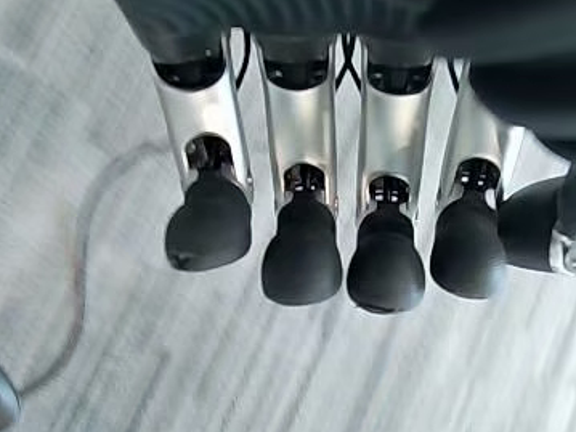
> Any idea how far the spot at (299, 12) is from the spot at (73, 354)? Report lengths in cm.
~65.7 cm
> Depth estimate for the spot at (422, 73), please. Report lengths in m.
~0.135 m
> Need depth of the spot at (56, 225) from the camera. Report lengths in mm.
~646 mm
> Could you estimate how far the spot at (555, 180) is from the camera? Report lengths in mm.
~143 mm
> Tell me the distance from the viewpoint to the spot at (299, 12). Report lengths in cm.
~7.8 cm
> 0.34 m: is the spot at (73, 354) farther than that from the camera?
Yes
